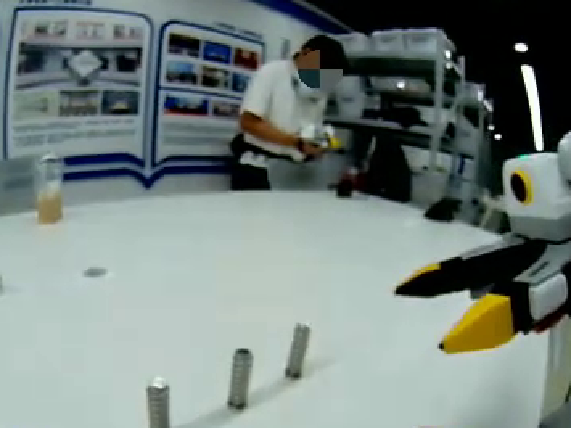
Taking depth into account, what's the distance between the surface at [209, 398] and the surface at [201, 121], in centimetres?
245.0
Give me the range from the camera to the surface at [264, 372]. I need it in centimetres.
30.4
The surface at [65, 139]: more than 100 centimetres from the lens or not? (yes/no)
Yes.
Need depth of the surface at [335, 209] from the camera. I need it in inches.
50.0
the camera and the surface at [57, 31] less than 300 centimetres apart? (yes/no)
Yes.
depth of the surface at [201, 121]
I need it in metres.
2.479
